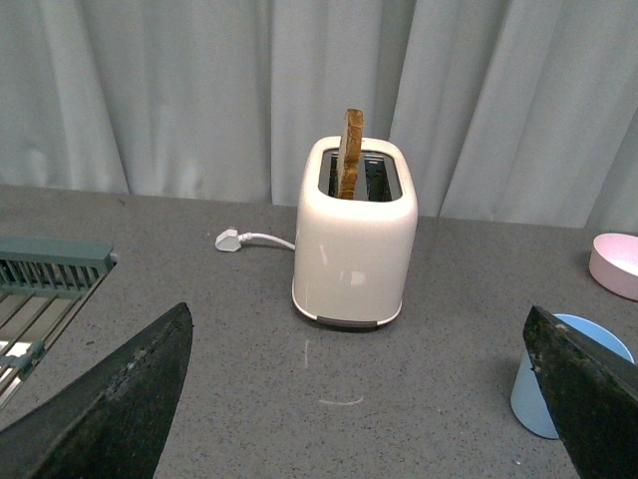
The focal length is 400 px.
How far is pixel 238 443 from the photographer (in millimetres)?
355

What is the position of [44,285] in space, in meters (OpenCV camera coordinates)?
(-0.406, 0.060, 0.583)

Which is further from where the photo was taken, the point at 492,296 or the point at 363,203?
the point at 492,296

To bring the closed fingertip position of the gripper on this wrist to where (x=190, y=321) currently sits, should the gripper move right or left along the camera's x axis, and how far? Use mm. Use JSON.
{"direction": "left", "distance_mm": 42}

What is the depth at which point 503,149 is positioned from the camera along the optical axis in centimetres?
63.1

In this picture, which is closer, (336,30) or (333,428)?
(333,428)

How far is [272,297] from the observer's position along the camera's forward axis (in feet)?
1.697

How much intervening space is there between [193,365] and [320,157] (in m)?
0.285

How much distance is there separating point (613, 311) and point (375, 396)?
366 millimetres

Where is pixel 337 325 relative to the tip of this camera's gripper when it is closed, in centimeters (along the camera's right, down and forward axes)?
(1.2, 7.5, 36.2)

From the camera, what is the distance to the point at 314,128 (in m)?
0.652

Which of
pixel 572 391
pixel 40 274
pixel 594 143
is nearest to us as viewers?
pixel 572 391

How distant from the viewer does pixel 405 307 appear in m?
0.515

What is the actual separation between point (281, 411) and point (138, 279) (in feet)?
0.932

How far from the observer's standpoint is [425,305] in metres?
0.521

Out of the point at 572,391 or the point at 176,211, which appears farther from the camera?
the point at 176,211

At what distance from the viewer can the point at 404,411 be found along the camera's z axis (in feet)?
1.283

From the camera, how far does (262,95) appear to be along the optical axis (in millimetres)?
643

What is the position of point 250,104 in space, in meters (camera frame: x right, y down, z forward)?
(-0.110, -0.229, 0.645)

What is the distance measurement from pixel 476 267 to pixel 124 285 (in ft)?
1.648

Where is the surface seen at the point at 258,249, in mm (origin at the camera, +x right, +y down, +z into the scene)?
(-91, 7, 606)

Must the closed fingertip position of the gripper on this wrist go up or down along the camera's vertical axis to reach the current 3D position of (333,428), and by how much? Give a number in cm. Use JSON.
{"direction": "down", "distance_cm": 15.3}

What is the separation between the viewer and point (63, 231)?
632 mm

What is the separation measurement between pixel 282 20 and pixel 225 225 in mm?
321

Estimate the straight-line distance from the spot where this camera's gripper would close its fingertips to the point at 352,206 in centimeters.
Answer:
30.2

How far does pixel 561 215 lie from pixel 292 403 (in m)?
0.589

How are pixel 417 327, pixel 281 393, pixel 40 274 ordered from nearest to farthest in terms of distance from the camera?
1. pixel 281 393
2. pixel 417 327
3. pixel 40 274
